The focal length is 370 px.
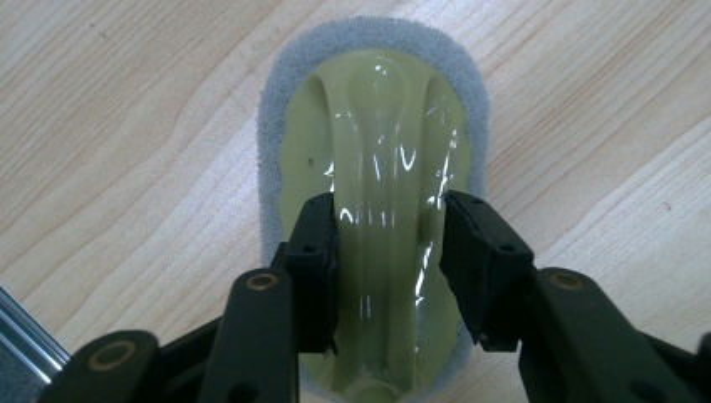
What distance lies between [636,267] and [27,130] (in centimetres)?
25.1

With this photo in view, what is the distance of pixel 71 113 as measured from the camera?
144 millimetres

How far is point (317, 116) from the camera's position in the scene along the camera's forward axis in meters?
0.105

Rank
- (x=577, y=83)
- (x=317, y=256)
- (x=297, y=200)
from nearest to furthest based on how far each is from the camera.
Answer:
(x=317, y=256), (x=297, y=200), (x=577, y=83)

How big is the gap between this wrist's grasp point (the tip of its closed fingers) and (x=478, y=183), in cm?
5.0

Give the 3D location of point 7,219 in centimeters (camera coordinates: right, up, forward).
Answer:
(-14.4, -0.7, 15.0)

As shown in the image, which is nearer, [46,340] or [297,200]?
[297,200]

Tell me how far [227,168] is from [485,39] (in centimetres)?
11.1

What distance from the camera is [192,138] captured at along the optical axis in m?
0.144

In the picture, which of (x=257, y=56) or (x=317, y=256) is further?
(x=257, y=56)

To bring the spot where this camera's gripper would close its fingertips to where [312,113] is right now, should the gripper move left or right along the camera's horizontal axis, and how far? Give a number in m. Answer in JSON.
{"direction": "left", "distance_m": 0.022}

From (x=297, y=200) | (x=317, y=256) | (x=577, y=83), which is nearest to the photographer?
(x=317, y=256)

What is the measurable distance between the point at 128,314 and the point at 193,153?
0.075 m

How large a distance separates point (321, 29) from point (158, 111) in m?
0.071

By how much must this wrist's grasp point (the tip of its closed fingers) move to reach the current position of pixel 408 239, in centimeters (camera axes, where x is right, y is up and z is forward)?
(0.4, -0.2, -2.2)

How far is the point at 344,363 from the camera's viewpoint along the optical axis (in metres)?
0.094

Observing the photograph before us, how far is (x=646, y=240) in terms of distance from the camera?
0.144 m

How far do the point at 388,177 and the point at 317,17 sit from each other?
0.079 meters

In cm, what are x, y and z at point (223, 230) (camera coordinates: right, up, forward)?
(-5.4, -1.2, 14.8)

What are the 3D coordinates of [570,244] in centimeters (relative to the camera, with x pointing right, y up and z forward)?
(8.6, -1.7, 14.5)

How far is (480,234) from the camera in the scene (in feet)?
0.261

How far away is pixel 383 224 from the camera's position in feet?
0.296

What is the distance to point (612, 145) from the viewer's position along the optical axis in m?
0.140

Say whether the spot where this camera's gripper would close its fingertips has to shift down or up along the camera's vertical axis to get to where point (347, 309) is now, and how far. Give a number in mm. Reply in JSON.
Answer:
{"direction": "down", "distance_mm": 20}

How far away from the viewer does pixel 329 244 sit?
3.20 inches

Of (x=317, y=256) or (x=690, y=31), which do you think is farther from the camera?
(x=690, y=31)
